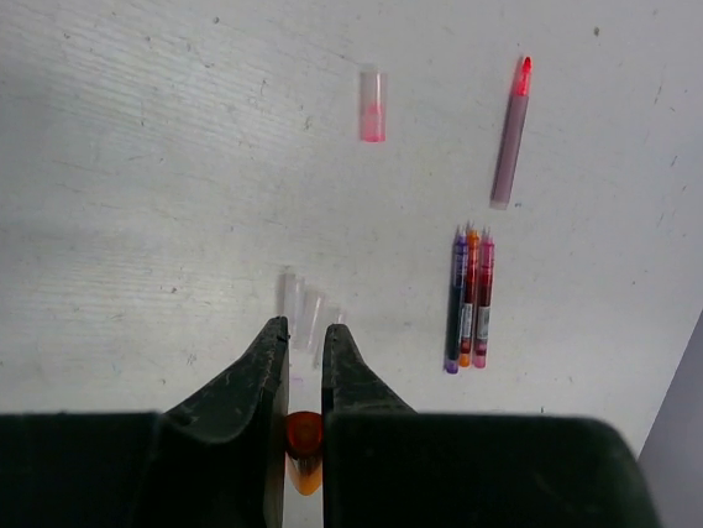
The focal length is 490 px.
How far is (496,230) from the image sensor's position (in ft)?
1.258

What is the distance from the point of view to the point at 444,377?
40.3 centimetres

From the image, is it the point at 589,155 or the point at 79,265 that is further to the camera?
the point at 589,155

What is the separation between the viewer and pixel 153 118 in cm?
23.1

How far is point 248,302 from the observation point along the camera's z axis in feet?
0.941

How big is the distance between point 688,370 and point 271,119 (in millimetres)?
674

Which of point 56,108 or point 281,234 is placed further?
point 281,234

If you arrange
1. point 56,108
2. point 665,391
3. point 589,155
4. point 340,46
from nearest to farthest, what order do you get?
point 56,108
point 340,46
point 589,155
point 665,391

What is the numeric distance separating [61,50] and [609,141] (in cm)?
41.1

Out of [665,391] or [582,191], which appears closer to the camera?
[582,191]

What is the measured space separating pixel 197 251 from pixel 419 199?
0.153 m

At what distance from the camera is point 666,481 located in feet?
2.236

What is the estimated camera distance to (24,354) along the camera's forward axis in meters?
0.228

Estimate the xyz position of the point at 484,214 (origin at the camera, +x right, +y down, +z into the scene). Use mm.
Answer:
(100, -37, 371)

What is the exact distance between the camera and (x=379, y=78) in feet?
0.951

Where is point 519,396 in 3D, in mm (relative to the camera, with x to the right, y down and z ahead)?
(162, 128, 470)

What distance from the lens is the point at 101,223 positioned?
23.2cm

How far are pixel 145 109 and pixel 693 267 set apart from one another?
0.621m

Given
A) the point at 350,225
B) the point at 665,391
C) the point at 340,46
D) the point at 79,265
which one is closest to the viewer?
the point at 79,265

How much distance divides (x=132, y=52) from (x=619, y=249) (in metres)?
0.459

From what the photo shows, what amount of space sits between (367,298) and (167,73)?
0.185 metres

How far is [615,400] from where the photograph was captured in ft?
1.912

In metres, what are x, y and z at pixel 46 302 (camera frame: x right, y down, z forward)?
(-0.149, 0.019, 0.227)
